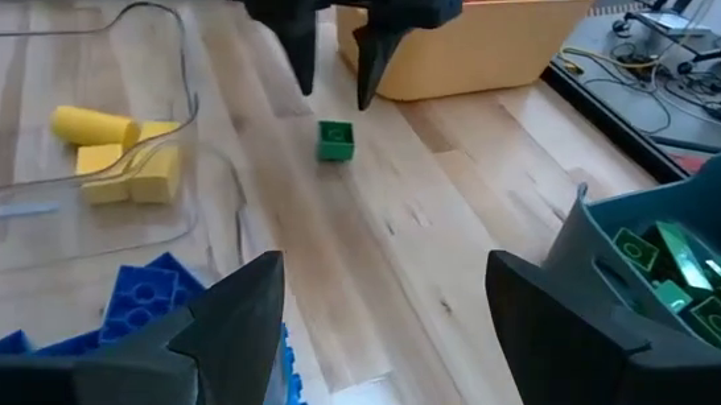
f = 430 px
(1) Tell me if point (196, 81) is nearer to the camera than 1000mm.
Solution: yes
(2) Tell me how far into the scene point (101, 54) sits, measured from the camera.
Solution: Roughly 441mm.
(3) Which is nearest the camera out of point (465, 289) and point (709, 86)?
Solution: That would be point (465, 289).
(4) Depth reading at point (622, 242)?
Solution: I'd say 355mm.
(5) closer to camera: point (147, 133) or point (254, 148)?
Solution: Point (147, 133) is closer.
